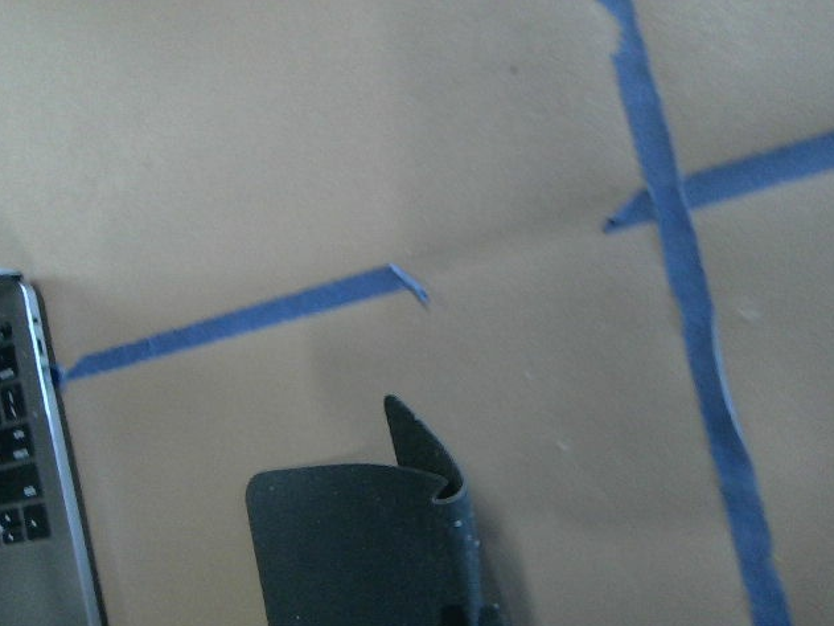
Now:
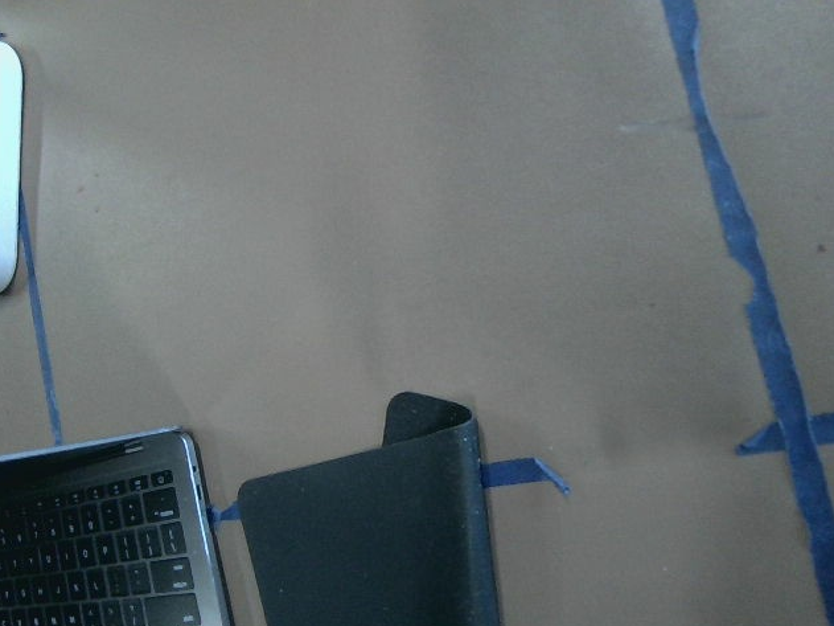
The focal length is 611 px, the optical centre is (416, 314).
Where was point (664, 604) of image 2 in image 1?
[524, 411]
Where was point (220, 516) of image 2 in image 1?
[65, 376]
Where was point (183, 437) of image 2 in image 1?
[22, 285]
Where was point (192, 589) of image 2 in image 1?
[33, 458]
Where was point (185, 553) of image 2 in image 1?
[26, 418]
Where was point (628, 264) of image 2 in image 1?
[489, 25]
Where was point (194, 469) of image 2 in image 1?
[36, 321]
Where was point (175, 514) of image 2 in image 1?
[14, 373]
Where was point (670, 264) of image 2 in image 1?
[534, 18]
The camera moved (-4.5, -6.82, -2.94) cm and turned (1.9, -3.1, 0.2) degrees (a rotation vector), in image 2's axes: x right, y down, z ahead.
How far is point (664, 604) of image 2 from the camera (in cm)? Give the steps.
In image 1: (524, 411)
Lens distortion: small
Without the rotation = (524, 411) rotated by (-1.9, 3.1, -0.2) degrees = (560, 433)
Shift in y = 433 − 604 = -171 px
Pixels from centre = 433 − 314 = 119 px
Depth = (focal length × move down − pixels from centre × move ahead) ÷ shift = (611 × (-6.82) − 119 × (-2.94)) ÷ (-171) = (-4167.02 − (-349.86)) ÷ (-171) = -3817.16 ÷ (-171) = 22.3 cm
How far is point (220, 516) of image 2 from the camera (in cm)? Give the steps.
In image 1: (65, 376)
Lens distortion: small
Without the rotation = (65, 376) rotated by (-1.9, 3.1, -0.2) degrees = (107, 396)
Shift in y = 396 − 516 = -120 px
Pixels from centre = 396 − 314 = 82 px
Depth = (focal length × move down − pixels from centre × move ahead) ÷ shift = (611 × (-6.82) − 82 × (-2.94)) ÷ (-120) = (-4167.02 − (-241.08)) ÷ (-120) = -3925.94 ÷ (-120) = 32.7 cm
